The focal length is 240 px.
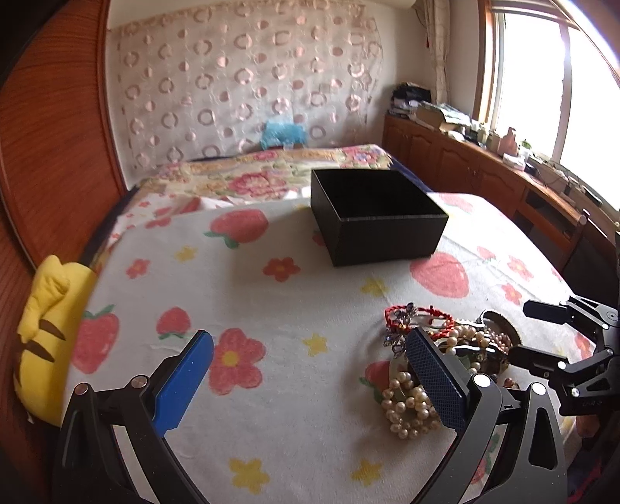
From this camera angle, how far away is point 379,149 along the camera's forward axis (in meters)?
1.296

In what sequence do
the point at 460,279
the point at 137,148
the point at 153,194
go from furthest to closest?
the point at 137,148 → the point at 153,194 → the point at 460,279

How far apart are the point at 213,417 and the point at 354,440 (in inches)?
3.78

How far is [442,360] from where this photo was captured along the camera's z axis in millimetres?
76

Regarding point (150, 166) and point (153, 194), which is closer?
point (153, 194)

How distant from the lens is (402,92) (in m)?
1.603

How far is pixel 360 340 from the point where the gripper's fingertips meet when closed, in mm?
69

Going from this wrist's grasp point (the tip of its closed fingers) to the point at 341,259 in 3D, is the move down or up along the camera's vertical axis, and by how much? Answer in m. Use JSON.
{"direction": "up", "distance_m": 0.039}

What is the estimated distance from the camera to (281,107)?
5.508 ft

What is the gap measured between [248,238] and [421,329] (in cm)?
22.0

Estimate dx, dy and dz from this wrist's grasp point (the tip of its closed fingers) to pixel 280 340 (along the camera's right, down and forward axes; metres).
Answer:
(-0.023, 0.025, 0.048)

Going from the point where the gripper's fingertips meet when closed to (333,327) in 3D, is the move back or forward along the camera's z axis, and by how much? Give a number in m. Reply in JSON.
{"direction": "forward", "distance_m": 0.058}

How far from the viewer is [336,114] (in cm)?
177.6

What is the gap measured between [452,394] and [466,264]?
24.1 cm

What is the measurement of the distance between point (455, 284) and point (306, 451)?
216 millimetres

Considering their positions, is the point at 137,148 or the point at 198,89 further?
the point at 137,148

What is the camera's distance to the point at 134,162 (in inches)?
60.40

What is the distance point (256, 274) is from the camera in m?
0.230

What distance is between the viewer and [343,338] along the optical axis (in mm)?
181

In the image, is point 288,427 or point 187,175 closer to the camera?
point 288,427

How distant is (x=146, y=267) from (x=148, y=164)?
2032 millimetres

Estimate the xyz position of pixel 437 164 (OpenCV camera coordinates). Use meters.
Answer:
(0.936, -0.724, 1.460)

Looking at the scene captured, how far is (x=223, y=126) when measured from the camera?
1.632 meters

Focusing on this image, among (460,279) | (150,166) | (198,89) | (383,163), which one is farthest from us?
(150,166)

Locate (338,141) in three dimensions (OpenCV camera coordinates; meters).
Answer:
(0.265, -1.107, 1.946)

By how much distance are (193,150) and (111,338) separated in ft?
6.568

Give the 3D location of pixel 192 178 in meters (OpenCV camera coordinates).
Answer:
(-0.593, -0.431, 1.053)
